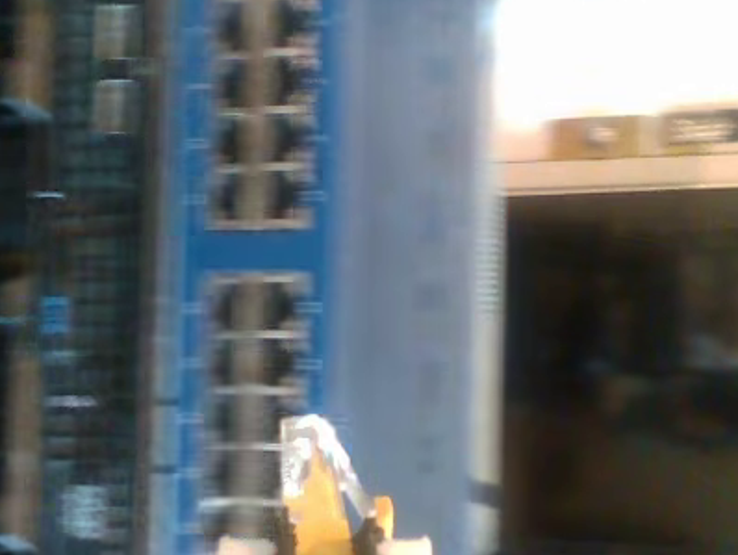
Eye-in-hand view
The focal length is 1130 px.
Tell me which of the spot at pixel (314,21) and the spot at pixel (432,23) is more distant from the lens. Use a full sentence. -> Comparing how far the spot at pixel (314,21) and the spot at pixel (432,23) are from the camera, the farther is the spot at pixel (432,23).
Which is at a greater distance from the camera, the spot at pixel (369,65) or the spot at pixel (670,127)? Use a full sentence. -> Between the spot at pixel (369,65) and the spot at pixel (670,127), the greater distance from the camera belongs to the spot at pixel (670,127).
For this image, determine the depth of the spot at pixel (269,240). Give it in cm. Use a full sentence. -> The spot at pixel (269,240) appears at a camera distance of 28.1 centimetres.
